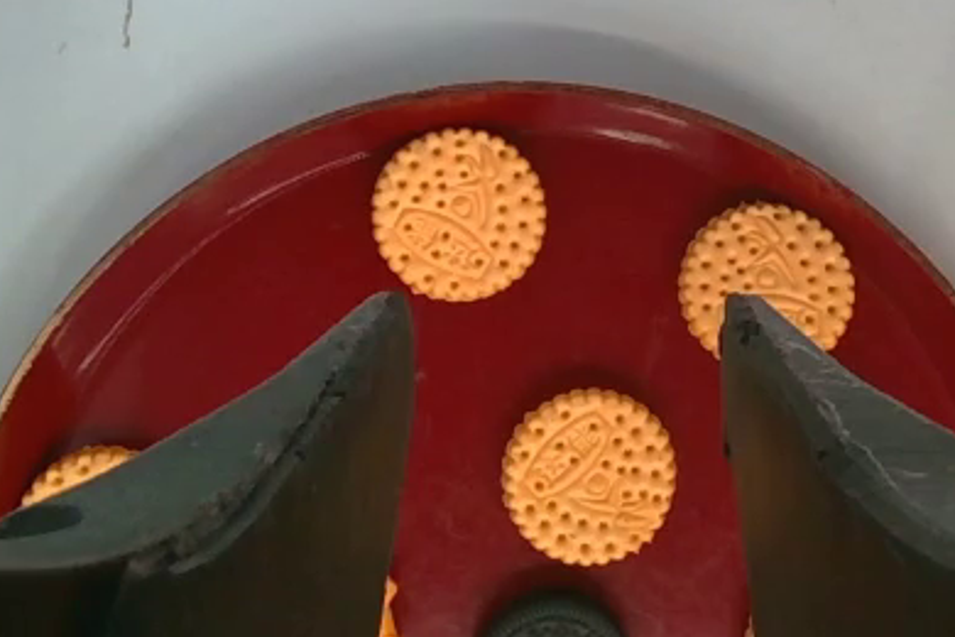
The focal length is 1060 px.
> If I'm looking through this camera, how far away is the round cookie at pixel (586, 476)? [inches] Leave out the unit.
11.3
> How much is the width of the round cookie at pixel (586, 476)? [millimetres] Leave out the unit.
47
